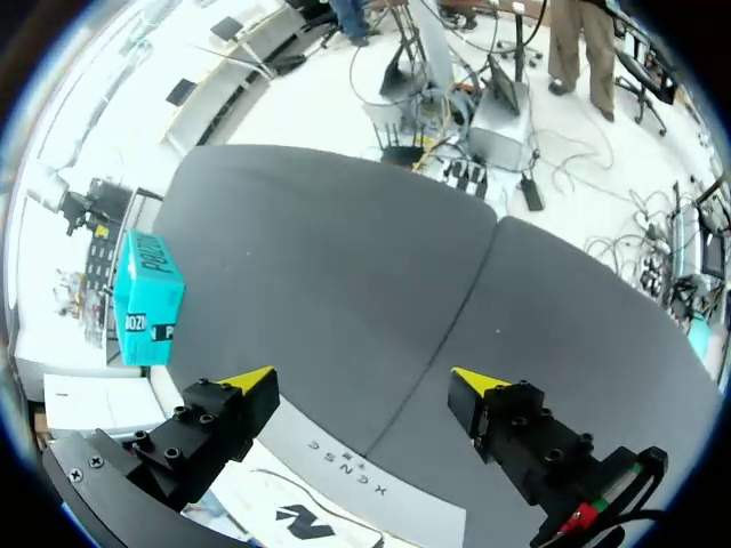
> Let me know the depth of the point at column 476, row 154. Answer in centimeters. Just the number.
87
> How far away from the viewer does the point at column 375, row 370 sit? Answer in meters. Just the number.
0.29
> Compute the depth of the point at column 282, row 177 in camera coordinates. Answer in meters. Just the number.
0.42
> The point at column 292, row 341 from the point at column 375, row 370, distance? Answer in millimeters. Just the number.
136
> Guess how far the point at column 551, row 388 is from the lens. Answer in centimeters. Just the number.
20
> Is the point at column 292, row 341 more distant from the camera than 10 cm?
Yes
